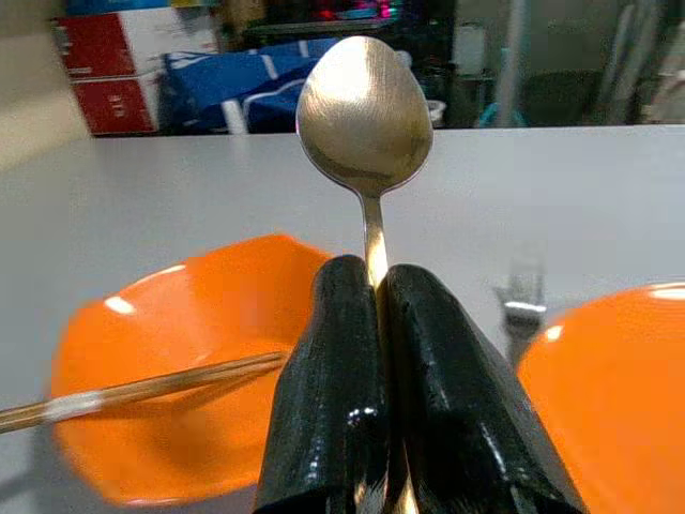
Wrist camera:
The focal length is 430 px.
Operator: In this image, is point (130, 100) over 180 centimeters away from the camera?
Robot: no
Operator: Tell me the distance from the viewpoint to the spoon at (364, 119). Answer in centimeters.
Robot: 13.0 centimeters
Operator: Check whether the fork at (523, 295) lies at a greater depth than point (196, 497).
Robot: yes
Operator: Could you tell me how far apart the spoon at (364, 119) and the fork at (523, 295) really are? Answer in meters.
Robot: 0.240 meters
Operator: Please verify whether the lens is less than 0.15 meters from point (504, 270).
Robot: no
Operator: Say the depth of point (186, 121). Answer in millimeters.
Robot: 860 millimeters
